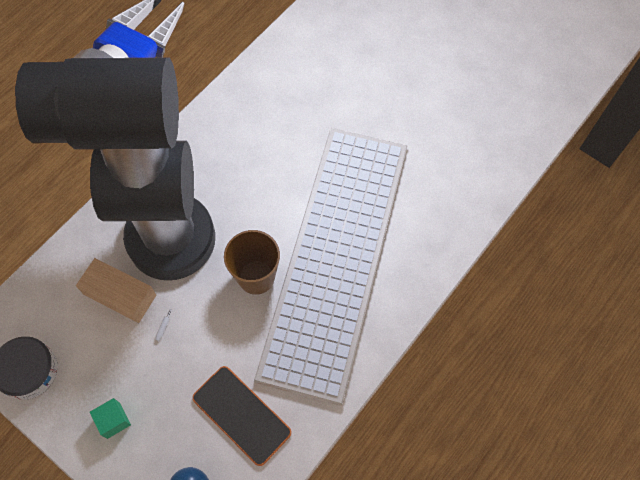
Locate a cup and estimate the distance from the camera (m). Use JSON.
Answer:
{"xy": [252, 260], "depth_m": 1.118}

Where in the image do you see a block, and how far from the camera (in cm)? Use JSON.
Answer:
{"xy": [116, 290], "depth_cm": 106.2}

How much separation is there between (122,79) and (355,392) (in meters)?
0.54

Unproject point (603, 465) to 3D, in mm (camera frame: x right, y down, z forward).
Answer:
(688, 547, 1776)

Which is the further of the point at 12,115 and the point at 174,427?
the point at 12,115

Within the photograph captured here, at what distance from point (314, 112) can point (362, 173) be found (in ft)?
0.48

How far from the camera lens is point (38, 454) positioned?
1.78 m

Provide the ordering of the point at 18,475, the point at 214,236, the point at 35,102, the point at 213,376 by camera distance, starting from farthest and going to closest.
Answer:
1. the point at 18,475
2. the point at 214,236
3. the point at 213,376
4. the point at 35,102

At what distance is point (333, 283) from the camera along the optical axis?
3.590 ft

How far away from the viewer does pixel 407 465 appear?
177.3 centimetres

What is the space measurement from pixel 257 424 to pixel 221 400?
62 mm

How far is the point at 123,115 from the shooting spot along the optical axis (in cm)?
79.7

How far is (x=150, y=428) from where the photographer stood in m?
1.03

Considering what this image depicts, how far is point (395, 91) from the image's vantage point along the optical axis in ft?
4.09

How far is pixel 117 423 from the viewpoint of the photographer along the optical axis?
993 mm

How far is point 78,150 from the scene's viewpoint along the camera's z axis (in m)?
2.10

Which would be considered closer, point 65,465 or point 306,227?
point 65,465

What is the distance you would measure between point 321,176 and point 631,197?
1.25 m

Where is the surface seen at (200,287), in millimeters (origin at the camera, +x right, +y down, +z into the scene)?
(-181, 72, 1108)
